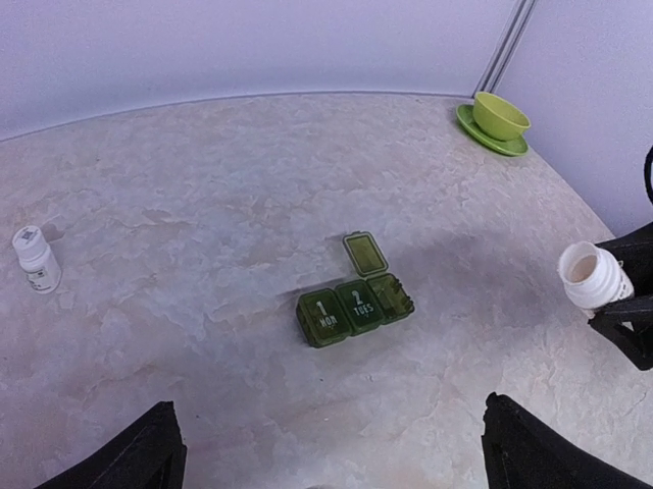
### Of pixel (137, 451) and pixel (300, 30), is the latter farther from the camera?
[1] Yes
[2] No
1

### camera to pixel (279, 149) distance pls
[1] 688 millimeters
[2] 408 millimeters
[3] 242 millimeters
[4] 144 millimeters
2

### Is it pixel (68, 197) or pixel (406, 452) that's farther from the camera?
[1] pixel (406, 452)
[2] pixel (68, 197)
2

### What's the spatial distance between pixel (279, 149) and pixel (111, 274)?
[1] 236 millimeters
[2] 515 millimeters
[3] 50 millimeters
[4] 108 millimeters
1

